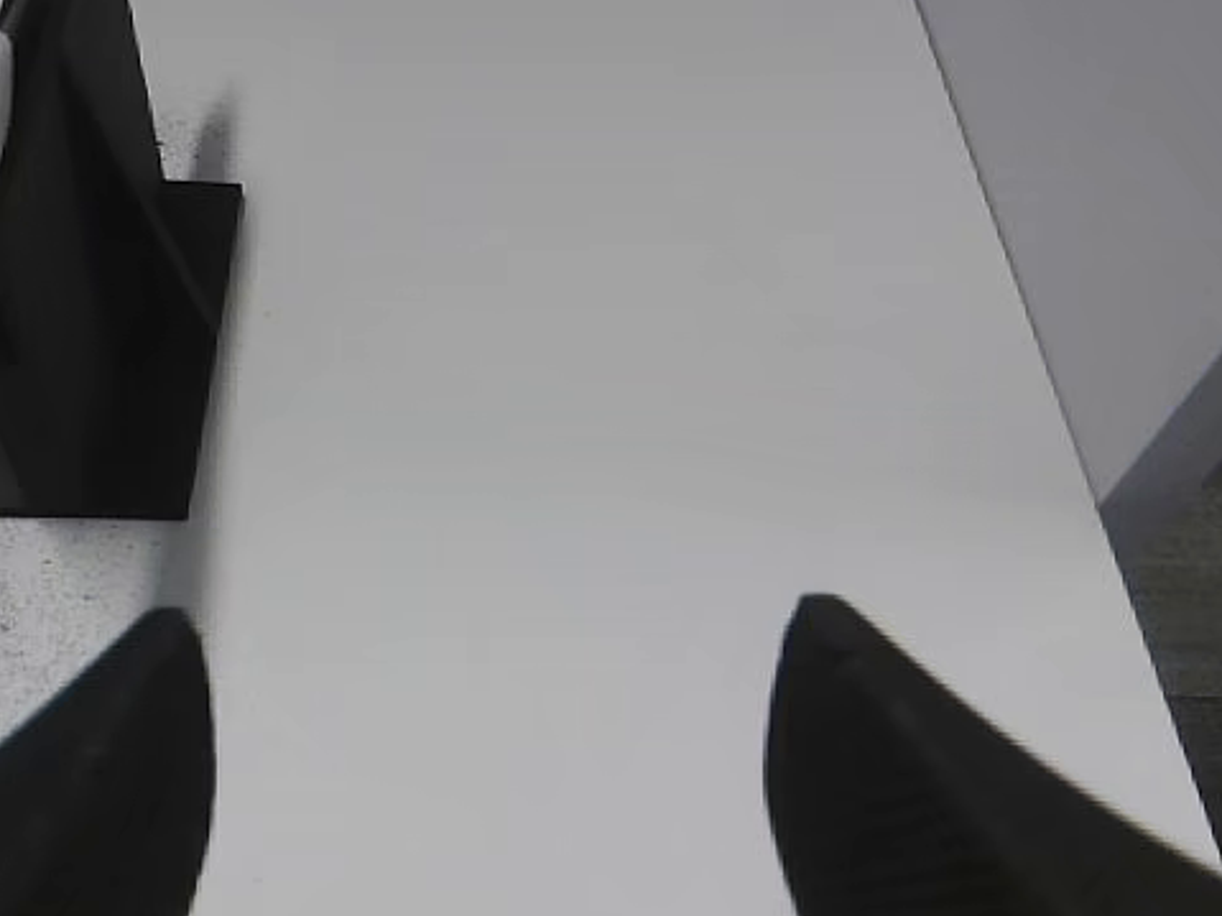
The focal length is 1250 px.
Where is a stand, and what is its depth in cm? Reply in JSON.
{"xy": [75, 335], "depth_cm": 37.5}
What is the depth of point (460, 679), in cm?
37.3
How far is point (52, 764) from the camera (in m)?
0.088
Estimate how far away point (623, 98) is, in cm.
54.3
